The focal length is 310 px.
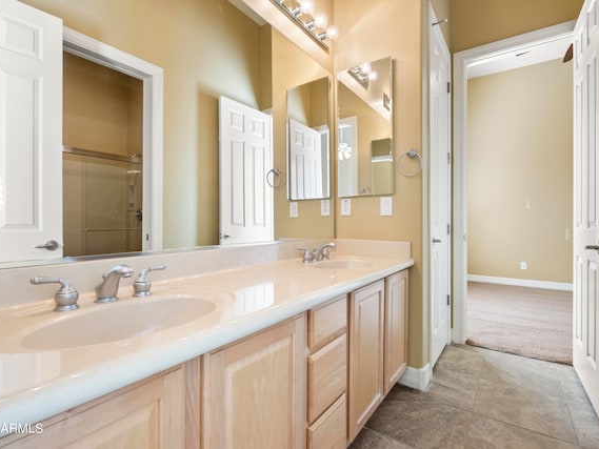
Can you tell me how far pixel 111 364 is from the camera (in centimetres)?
50

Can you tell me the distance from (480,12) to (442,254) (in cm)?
197

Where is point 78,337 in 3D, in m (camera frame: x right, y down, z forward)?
(-0.55, 0.28, 0.79)

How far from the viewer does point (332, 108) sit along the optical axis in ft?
7.34

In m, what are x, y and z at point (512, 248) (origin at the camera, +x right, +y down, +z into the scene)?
(3.18, 0.36, 4.58)

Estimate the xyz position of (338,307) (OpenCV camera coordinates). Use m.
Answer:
(0.15, 0.32, 1.18)

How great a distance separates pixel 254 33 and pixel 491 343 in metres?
2.82

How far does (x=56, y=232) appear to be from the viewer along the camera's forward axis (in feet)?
3.05

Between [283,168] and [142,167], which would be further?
[283,168]

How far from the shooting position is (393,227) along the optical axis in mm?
1981

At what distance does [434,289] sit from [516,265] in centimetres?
335

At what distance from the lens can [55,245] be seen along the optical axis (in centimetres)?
93

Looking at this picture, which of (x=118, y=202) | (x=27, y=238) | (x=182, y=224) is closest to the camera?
(x=27, y=238)

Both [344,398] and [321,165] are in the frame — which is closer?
[344,398]

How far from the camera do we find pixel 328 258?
1.96m

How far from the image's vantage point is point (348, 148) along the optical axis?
85.7 inches

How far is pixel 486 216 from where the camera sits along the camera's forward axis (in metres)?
4.78

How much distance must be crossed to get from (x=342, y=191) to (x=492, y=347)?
1.74m

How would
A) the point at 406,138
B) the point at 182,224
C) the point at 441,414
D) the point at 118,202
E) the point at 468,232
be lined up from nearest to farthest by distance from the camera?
1. the point at 118,202
2. the point at 182,224
3. the point at 441,414
4. the point at 406,138
5. the point at 468,232

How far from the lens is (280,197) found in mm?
1837

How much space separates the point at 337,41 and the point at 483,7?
1270 millimetres

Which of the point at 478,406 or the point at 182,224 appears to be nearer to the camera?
the point at 182,224

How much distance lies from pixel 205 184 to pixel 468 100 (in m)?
4.98
